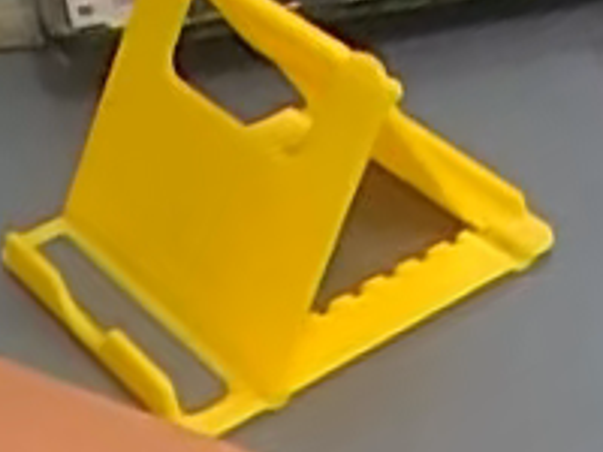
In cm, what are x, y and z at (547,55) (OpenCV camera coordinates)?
(5.2, -3.6, 36.3)

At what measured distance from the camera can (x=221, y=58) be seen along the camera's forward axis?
37.8 cm

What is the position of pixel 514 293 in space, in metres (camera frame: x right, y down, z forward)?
(0.038, 0.012, 0.306)

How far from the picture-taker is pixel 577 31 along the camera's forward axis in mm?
368

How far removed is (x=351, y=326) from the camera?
0.999ft

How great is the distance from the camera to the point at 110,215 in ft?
1.05

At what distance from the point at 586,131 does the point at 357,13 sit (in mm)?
57

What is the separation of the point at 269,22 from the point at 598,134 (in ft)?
0.27

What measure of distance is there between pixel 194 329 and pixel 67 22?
0.279ft

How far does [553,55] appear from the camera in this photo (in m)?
0.36

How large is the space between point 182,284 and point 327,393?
0.04 metres

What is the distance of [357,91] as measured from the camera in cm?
26.9

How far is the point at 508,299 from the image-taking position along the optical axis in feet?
1.00

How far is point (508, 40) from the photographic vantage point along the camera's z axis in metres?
0.37

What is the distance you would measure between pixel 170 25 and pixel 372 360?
0.07 meters

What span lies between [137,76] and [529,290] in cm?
8.0

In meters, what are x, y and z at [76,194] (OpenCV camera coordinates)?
(-0.042, -0.006, 0.321)

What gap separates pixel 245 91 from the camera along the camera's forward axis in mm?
377
